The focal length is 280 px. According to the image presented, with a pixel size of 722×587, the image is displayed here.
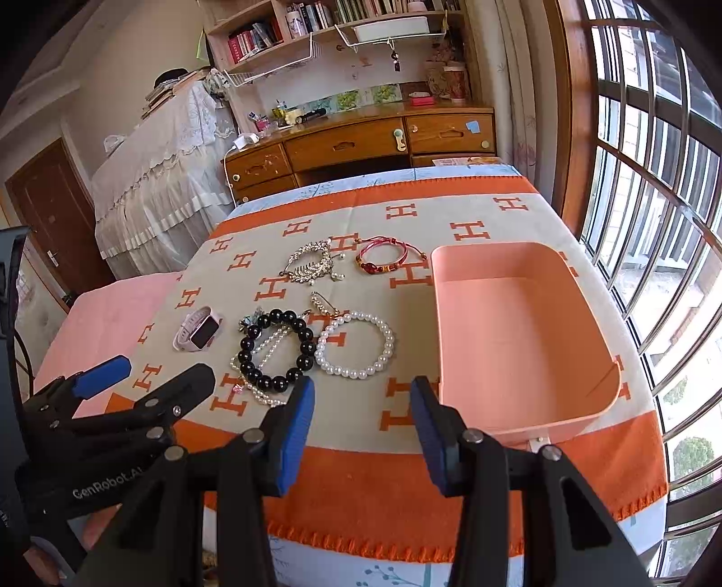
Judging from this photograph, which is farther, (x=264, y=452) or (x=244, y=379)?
(x=244, y=379)

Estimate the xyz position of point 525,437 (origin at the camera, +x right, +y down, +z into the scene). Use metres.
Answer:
(0.098, 0.075, 0.132)

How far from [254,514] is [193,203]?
1.440m

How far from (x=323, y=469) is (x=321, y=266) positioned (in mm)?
236

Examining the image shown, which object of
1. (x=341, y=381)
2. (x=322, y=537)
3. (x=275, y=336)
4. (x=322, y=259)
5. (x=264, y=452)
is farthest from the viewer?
(x=322, y=259)

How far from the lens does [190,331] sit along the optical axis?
0.323 meters

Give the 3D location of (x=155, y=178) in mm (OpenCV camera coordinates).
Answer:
(-1126, -726, 1060)

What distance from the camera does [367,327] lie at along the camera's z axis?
263mm

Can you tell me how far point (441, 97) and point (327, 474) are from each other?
1405mm

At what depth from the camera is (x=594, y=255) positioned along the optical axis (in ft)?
2.067

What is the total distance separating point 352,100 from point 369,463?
5.278 feet

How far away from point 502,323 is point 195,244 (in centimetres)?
155.1

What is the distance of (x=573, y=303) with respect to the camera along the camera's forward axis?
183mm

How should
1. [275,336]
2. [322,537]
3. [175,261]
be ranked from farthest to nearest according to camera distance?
[175,261], [275,336], [322,537]

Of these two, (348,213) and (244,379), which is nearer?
(244,379)

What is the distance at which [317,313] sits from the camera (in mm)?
291

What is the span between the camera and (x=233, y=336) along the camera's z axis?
0.298 metres

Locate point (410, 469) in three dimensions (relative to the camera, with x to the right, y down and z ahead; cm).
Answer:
(3.4, 10.9, 16.7)

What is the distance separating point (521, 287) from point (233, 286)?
0.369 m

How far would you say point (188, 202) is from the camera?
1090mm

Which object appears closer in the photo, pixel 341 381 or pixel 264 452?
pixel 264 452

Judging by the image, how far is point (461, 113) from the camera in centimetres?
74.7

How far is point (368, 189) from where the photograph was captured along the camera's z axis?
47.9cm
